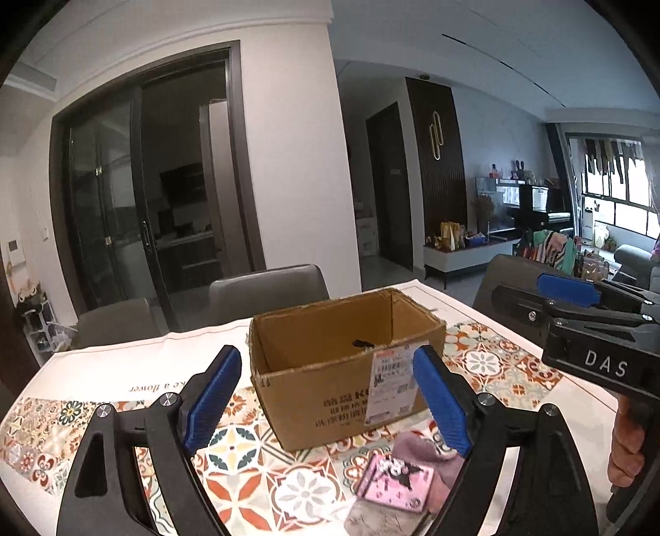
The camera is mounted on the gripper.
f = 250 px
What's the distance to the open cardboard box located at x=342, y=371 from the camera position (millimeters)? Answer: 251
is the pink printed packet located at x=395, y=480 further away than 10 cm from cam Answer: Yes
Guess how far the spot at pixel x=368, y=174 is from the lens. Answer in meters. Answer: 3.498
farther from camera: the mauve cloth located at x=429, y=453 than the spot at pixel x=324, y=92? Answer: No
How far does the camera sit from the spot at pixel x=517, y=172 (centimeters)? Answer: 261.4
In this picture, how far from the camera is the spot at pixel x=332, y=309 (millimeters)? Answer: 387
